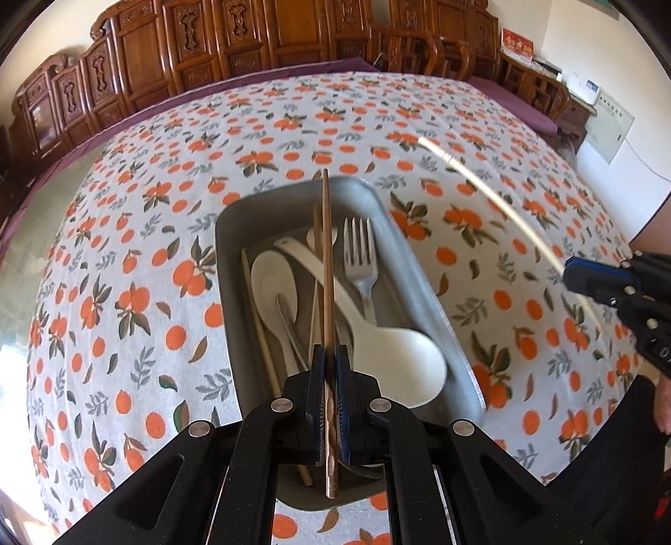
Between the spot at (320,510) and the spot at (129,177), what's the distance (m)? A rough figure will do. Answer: roughly 0.48m
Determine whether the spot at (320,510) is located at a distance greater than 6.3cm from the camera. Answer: yes
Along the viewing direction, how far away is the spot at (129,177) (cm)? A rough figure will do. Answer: roughly 31cm
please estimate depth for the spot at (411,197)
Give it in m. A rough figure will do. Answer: roughly 0.27m
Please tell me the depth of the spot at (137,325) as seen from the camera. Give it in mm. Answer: roughly 190mm
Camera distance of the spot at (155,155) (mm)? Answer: roughly 341mm
